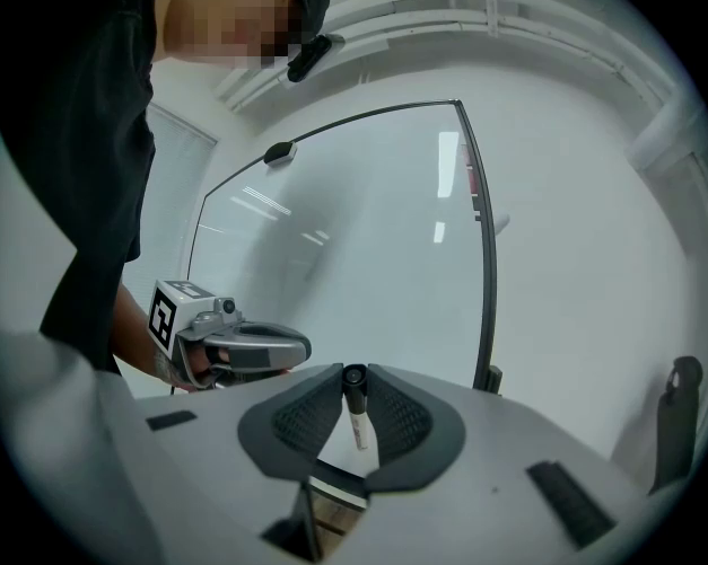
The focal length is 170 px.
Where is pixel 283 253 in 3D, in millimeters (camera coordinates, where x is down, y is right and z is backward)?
(-74, -175, -406)

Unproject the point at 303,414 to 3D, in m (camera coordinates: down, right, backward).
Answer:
(0.060, -0.023, -0.064)

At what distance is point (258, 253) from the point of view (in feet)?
1.492

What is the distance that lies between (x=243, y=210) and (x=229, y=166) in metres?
1.286

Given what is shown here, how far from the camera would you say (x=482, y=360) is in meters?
0.211

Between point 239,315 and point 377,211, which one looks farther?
point 377,211

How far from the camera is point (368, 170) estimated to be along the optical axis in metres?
0.326

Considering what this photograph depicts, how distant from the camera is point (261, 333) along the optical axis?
18.3cm

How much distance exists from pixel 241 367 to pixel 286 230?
1.162ft

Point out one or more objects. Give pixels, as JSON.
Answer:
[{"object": "whiteboard marker", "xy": [357, 424]}]

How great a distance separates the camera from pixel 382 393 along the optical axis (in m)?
0.084

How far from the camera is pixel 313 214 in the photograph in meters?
0.376

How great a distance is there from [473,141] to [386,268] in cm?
31.8

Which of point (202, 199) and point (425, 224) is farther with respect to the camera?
point (202, 199)

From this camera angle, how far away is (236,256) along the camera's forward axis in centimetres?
50.9

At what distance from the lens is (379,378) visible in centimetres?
8.8

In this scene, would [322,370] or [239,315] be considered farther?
[239,315]

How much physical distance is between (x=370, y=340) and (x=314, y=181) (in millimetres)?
393
